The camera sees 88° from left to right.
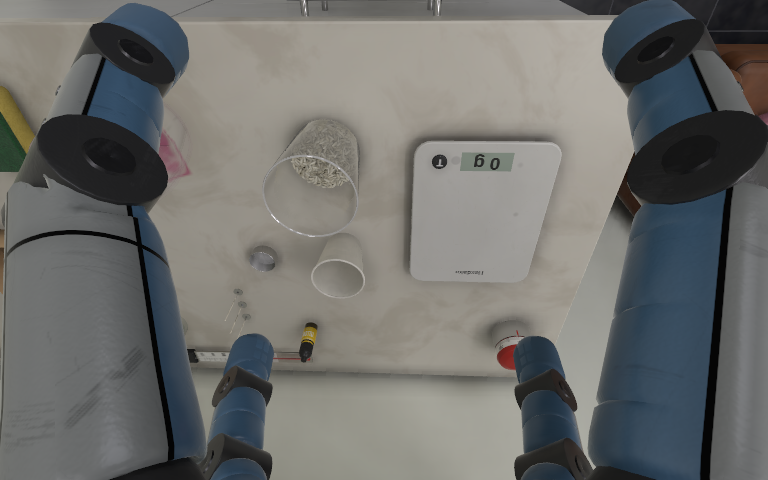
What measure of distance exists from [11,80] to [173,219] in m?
0.225

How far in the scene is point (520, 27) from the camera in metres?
0.396

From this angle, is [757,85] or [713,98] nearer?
[713,98]

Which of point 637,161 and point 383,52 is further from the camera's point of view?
point 383,52

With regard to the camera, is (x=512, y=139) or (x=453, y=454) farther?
(x=453, y=454)

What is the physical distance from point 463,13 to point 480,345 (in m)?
0.533

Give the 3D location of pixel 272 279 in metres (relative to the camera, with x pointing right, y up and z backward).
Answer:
(-0.175, -0.062, -0.629)

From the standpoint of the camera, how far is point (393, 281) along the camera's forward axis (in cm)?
62.0

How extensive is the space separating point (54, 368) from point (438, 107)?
0.448 metres

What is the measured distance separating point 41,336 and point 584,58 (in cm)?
48.2

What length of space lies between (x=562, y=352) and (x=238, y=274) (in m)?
0.641

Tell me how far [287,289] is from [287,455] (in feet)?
0.907

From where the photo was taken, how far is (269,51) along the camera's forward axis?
42.0 centimetres

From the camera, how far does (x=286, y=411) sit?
72.0 centimetres

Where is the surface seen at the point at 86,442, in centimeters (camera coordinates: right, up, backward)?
(-2.9, -2.0, -4.0)

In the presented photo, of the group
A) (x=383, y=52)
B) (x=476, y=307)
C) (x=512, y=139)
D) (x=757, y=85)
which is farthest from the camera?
(x=757, y=85)

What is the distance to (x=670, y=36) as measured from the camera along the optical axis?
0.260ft

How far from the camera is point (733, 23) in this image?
3.823 feet

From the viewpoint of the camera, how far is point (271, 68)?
431 mm

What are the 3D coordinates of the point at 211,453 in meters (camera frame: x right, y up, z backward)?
(-0.052, -0.064, -0.121)

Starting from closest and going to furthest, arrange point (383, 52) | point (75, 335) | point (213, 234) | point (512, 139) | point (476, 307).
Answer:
point (75, 335), point (383, 52), point (512, 139), point (213, 234), point (476, 307)

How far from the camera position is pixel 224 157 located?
0.499 metres

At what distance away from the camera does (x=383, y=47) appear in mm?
413
